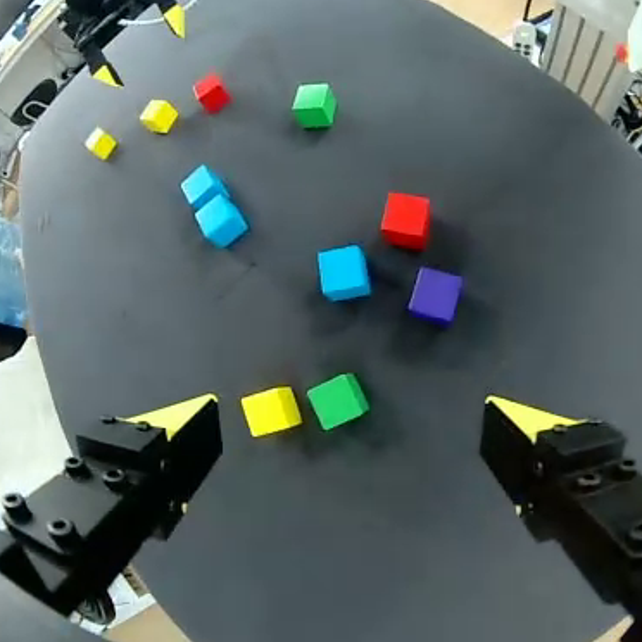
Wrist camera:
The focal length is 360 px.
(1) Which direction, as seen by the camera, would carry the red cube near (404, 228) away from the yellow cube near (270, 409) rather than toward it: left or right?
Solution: right
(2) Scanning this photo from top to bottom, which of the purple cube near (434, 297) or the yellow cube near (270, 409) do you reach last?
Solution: the yellow cube
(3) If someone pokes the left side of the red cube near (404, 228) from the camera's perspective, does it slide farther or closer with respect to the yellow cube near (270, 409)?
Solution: farther
